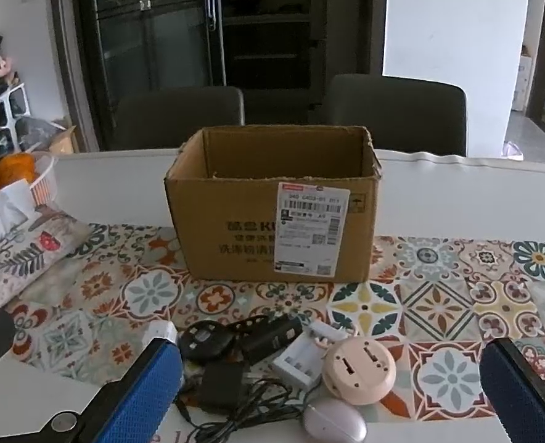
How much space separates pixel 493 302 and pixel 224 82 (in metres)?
1.594

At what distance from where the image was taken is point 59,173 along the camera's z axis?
2.758ft

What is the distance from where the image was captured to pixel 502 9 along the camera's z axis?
3.894 feet

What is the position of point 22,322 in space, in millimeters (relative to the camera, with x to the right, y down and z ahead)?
(-373, 139, 456)

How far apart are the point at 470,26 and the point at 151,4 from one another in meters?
1.442

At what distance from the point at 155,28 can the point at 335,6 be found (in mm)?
857

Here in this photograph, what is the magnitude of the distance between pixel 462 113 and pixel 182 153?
73.8 cm

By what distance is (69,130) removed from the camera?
5.997 ft

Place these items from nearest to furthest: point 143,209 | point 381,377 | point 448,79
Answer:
1. point 381,377
2. point 143,209
3. point 448,79

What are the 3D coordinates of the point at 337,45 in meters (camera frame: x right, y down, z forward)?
(0.282, -0.828, 1.638)

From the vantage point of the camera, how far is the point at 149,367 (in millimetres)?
96

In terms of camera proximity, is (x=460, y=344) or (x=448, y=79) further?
(x=448, y=79)

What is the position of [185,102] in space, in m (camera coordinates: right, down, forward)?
(-0.220, -0.292, 0.894)

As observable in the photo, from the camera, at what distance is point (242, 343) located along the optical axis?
0.381 meters

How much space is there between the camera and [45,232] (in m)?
0.534

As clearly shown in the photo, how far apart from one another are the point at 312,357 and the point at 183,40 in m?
1.685

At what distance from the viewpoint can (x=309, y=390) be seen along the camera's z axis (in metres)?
0.355

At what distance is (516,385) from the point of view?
2.96 inches

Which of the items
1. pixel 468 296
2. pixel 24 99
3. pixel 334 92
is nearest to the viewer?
pixel 468 296

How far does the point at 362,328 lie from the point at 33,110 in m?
2.208

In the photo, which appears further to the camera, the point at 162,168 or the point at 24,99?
the point at 24,99

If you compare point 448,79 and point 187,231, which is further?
point 448,79

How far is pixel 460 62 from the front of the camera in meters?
1.371
